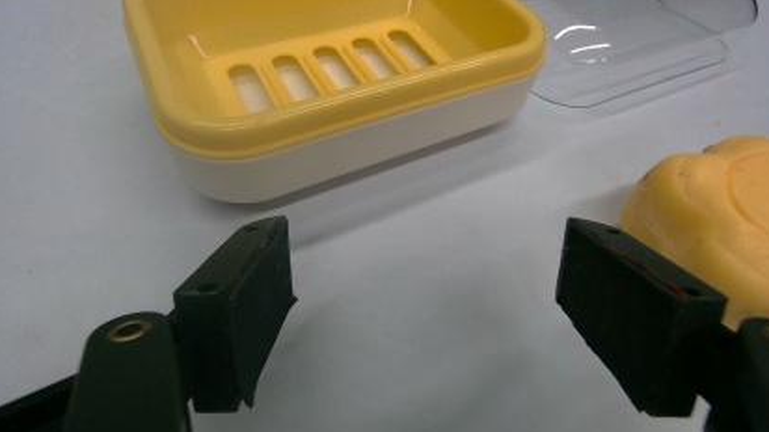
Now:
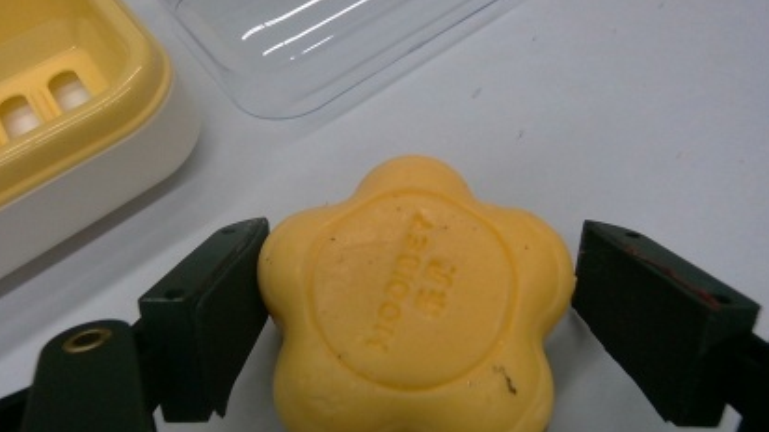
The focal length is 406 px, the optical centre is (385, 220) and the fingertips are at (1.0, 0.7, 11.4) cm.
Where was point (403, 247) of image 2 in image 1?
out of view
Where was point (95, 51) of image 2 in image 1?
[428, 22]
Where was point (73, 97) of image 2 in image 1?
[404, 50]
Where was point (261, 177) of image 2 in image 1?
[562, 141]
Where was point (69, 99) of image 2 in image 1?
[402, 51]
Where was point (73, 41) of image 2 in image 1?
[406, 11]
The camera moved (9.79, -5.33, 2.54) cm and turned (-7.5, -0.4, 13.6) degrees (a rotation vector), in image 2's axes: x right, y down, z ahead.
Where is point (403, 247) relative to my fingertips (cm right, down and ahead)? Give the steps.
Same point in image 1: out of view, so can't triangulate
Depth by eye ≈ 7.6 cm
Right of the camera = (x - centre x) * depth / focal length = (403 - 385) * 7.6 / 406 = 0.3 cm
Down from the camera = (y - centre y) * depth / focal length = (247 - 220) * 7.6 / 406 = 0.5 cm
From the fingertips = (right, down, depth) - fingertips = (0.3, 0.5, 7.6) - (1.0, 0.7, 11.4) = (-0.7, -0.2, -3.8) cm
Between the fingers? maybe
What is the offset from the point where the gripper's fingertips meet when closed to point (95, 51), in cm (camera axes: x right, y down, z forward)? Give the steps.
Same point in image 1: (428, 22)
Lens distortion: small
Without the rotation = (428, 22) rotated by (7.5, 0.4, -13.6) degrees = (376, -54)
Shift in x = 376 - 95 = 281 px
Pixels from centre = 376 - 385 = -9 px
Depth = (focal length * move right - pixels from centre * move ahead) / shift = (406 * 9.79 - (-9) * 2.54) / 281 = (3974.74 - (-22.86)) / 281 = 3997.6 / 281 = 14.2 cm
Right of the camera ≈ -10.3 cm
Down from the camera ≈ -6.0 cm
From the fingertips = (right, down, depth) - fingertips = (-10.3, -6.0, 14.2) - (1.0, 0.7, 11.4) = (-11.3, -6.7, 2.8) cm
Between the fingers? no
